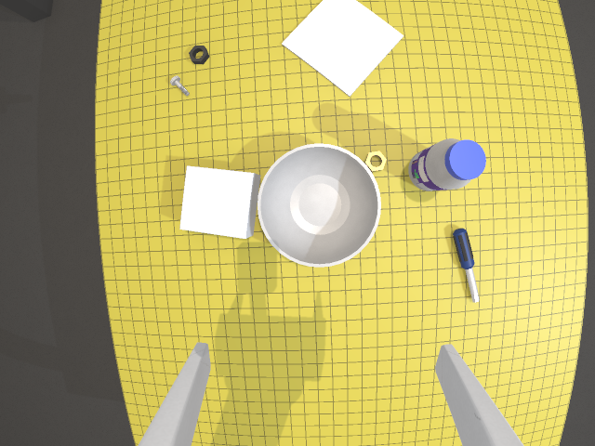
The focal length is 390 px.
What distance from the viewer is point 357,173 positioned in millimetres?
375

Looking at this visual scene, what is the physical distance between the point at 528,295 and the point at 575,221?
0.106m

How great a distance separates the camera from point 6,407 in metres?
1.199

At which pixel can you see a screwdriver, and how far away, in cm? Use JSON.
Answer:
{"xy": [466, 259], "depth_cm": 38.0}

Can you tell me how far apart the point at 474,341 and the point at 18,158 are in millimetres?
1428

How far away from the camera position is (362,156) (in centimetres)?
39.8

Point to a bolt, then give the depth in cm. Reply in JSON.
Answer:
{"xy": [179, 85], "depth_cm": 40.0}

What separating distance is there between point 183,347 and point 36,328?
110.4cm

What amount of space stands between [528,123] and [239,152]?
0.327m

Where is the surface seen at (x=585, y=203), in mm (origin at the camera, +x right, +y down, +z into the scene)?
(343, -24, 379)

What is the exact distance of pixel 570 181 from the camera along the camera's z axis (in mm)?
379

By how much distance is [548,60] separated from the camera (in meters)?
0.372

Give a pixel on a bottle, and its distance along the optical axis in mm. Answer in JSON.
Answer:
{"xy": [447, 164], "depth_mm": 279}

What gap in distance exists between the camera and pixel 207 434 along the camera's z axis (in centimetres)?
43.3

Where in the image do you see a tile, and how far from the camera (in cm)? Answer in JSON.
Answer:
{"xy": [343, 42], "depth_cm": 38.8}

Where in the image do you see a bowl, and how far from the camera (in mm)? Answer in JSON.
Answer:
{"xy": [319, 205], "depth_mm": 401}

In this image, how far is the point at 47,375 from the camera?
45.73 inches

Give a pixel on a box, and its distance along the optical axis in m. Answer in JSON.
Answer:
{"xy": [219, 202], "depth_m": 0.372}

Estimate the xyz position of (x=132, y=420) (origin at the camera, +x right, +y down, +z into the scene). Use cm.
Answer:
(-21.8, 26.3, 44.1)

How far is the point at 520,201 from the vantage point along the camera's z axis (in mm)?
387
